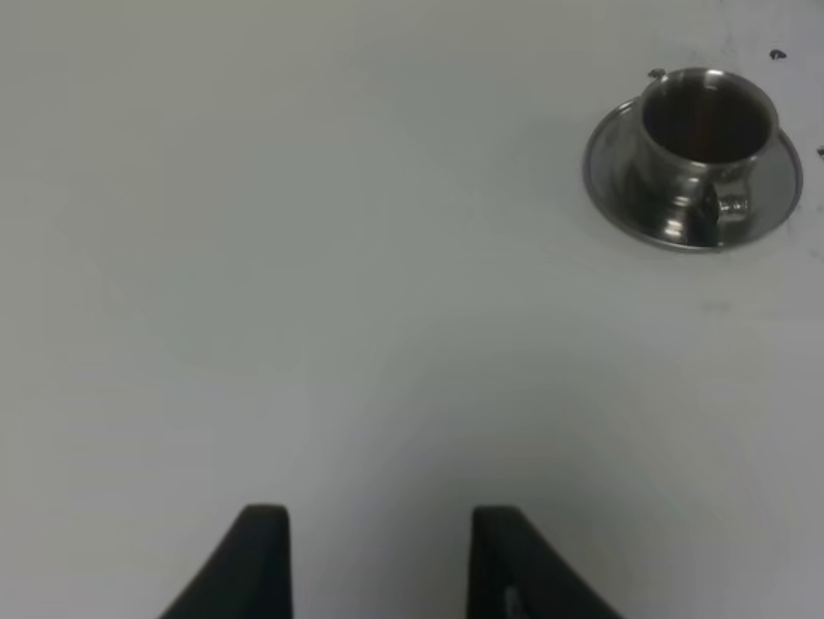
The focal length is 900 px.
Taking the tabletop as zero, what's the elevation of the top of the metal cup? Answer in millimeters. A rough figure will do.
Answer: About 45 mm
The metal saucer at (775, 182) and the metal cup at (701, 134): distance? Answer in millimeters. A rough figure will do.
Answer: About 41 mm
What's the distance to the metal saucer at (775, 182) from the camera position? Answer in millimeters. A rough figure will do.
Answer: About 424 mm
